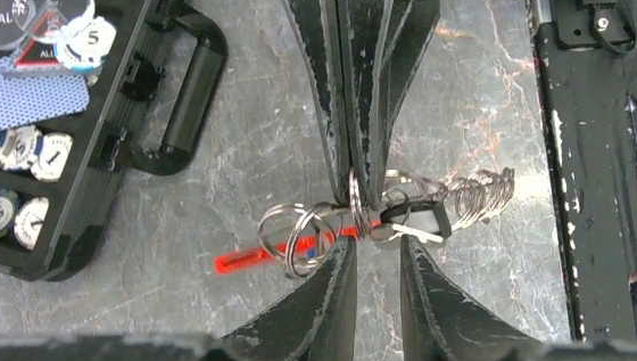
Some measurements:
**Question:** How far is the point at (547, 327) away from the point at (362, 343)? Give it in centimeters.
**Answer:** Best guess: 13.9 cm.

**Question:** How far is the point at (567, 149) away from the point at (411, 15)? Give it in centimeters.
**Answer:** Best guess: 26.5 cm.

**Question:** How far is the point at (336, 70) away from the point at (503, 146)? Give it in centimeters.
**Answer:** Best guess: 28.8 cm.

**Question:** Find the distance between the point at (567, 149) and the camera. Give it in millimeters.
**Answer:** Somewhere near 366 mm.

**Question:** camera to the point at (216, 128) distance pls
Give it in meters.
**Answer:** I'd say 0.432 m.

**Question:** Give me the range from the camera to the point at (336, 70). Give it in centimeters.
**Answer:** Approximately 12.9 cm.

